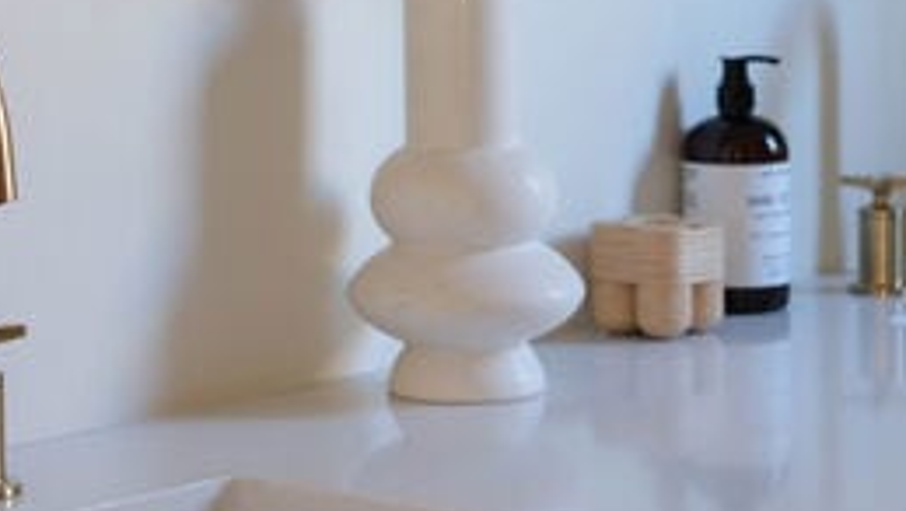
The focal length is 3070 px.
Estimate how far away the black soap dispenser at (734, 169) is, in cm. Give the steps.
Endpoints: (735, 55), (734, 314)
True size ≈ 18.1 cm
Size in the image = √((735 − 734)² + (314 − 55)²) = 259 px
Depth = focal length × true size / size in the image = 3070 × 18.1 / 259 = 214.5 cm
